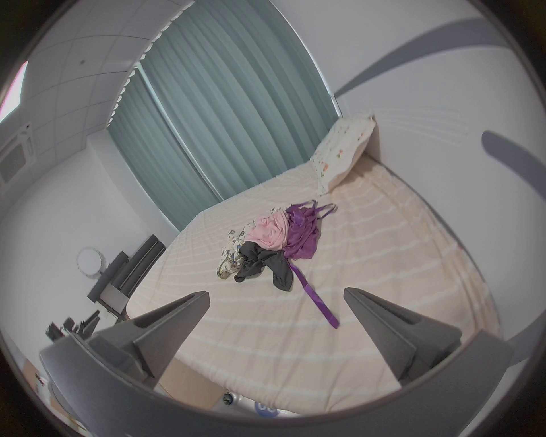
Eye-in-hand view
Could you estimate how far point (166, 221) is from the camera (mm)? Roughly is fine.
Answer: 2632 millimetres
Let me know how far beyond point (321, 293) point (242, 106) sits along the viewing direction. Use mm. Roughly is fine.
Answer: 982 millimetres
Distance from camera: which is greater, point (394, 260) or point (391, 228)?
Answer: Point (391, 228)
What depth would a depth sensor at the camera report for point (215, 284) (mm)? Roughly is fine.
Answer: 585 millimetres
What's the distance from my viewpoint to point (263, 246) (mm)? Roughly is fine.
Answer: 518 millimetres
Please give distance of point (166, 221) from point (321, 293). Use mm. Roughly is fine.
Answer: 3248 millimetres
